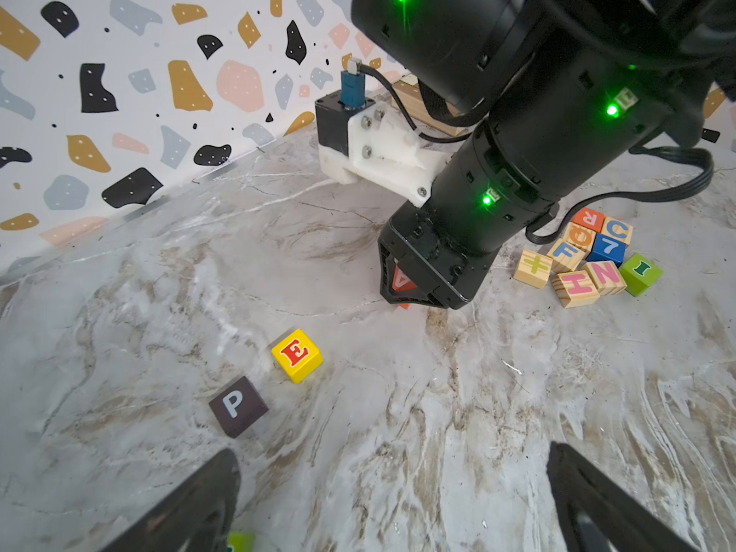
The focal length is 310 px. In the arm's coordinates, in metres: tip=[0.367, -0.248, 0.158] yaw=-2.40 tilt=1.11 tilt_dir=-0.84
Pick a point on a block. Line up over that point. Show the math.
Block: at (298, 357)
Spot straight below the gripper: (393, 502)
Offset right in the picture ≈ -0.075 m
Offset up in the picture ≈ 0.089 m
Picture right, in the arm's axes = (cos(yaw), sin(yaw)) = (cos(-2.40), sin(-2.40)) = (-0.737, -0.675)
Picture up, in the arm's axes = (-sin(yaw), cos(yaw)) = (0.675, -0.737)
Move = offset right · picture right + offset up · picture up = -0.075 · (-0.737, -0.675) + 0.089 · (0.675, -0.737) = (0.115, -0.015) m
Goal = tip + move = (0.367, -0.248) + (0.115, -0.015) = (0.482, -0.263) m
Distance to move = √(0.115² + (-0.015)²) = 0.116 m
Lined up already (within 0.02 m)? 0.116 ≥ 0.02, so no
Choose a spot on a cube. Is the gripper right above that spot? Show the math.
Cube: at (572, 284)
Spot straight below the gripper: (393, 502)
Offset right in the picture ≈ 0.171 m
Offset up in the picture ≈ 0.161 m
Picture right, in the arm's axes = (cos(yaw), sin(yaw)) = (cos(-2.40), sin(-2.40)) = (-0.737, -0.675)
Picture up, in the arm's axes = (-sin(yaw), cos(yaw)) = (0.675, -0.737)
Move = offset right · picture right + offset up · picture up = 0.171 · (-0.737, -0.675) + 0.161 · (0.675, -0.737) = (-0.017, -0.234) m
Goal = tip + move = (0.367, -0.248) + (-0.017, -0.234) = (0.350, -0.482) m
Distance to move = √((-0.017)² + (-0.234)²) = 0.235 m
Lined up (within 0.02 m)? 0.235 ≥ 0.02, so no
